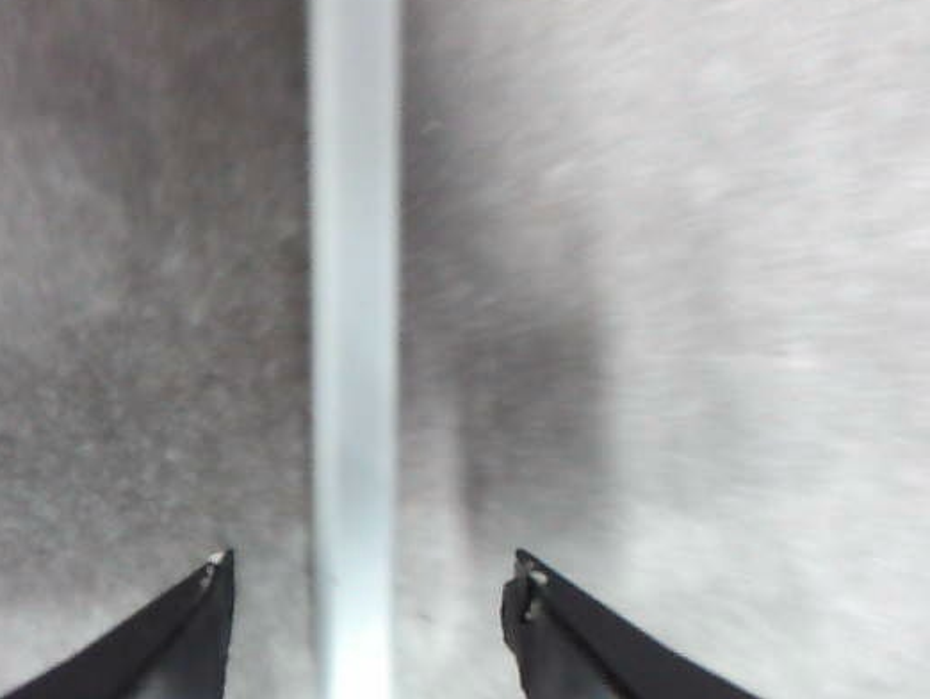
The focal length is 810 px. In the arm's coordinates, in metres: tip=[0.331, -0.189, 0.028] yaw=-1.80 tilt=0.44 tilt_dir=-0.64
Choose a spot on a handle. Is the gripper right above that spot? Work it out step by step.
Handle: at (355, 435)
Going straight down, the gripper lands at: (370, 578)
Error right in the picture: about -0.004 m
Error up in the picture: about 0.024 m
Picture right, in the arm's axes = (cos(yaw), sin(yaw)) = (cos(-1.80), sin(-1.80)) = (-0.227, -0.974)
Picture up, in the arm's axes = (-sin(yaw), cos(yaw)) = (0.974, -0.227)
Move = error right * picture right + error up * picture up = -0.004 * (-0.227, -0.974) + 0.024 * (0.974, -0.227) = (0.024, -0.002) m
Goal = tip + move = (0.331, -0.189) + (0.024, -0.002) = (0.355, -0.191) m
Length of the move = sqrt(0.024^2 + (-0.002)^2) = 0.024 m
Lined up (within 0.02 m)? 0.024 >= 0.02, so no
